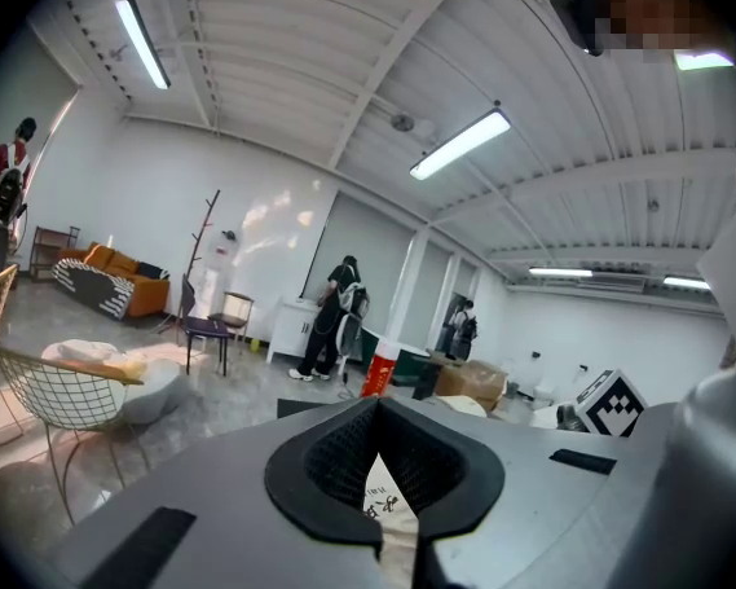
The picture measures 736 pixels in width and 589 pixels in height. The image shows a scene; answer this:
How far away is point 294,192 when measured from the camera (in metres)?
2.61

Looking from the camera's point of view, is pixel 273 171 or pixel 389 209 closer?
pixel 273 171

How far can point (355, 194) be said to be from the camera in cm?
300.2

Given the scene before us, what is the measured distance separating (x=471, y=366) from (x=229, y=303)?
3641mm

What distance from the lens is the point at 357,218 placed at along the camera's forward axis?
311.6cm

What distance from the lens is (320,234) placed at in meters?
2.83

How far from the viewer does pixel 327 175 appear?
9.148 ft

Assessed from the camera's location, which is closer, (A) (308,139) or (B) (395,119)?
(B) (395,119)

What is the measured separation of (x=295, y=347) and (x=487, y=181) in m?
2.97

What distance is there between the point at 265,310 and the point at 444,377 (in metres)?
2.81

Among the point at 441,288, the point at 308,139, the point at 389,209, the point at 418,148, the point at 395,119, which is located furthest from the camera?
the point at 441,288

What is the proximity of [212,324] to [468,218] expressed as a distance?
3.87 meters

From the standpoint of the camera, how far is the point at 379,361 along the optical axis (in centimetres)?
44.7

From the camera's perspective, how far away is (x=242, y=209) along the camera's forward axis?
2.34 metres

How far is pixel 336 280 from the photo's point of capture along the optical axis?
2.17 metres

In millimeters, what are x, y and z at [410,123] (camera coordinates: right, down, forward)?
(348, -1455, 1348)

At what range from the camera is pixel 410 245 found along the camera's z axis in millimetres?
3569

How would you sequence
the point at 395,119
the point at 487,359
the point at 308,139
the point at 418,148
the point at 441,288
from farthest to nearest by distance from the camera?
the point at 487,359 > the point at 441,288 > the point at 308,139 > the point at 418,148 > the point at 395,119

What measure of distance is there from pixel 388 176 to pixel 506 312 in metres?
4.39

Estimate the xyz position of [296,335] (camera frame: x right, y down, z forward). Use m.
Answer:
(-0.862, 0.497, 2.270)

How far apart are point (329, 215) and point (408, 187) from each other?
1309 millimetres

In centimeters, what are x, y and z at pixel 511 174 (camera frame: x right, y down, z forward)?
(166.1, -143.2, 177.8)

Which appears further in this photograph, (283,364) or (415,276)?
(415,276)
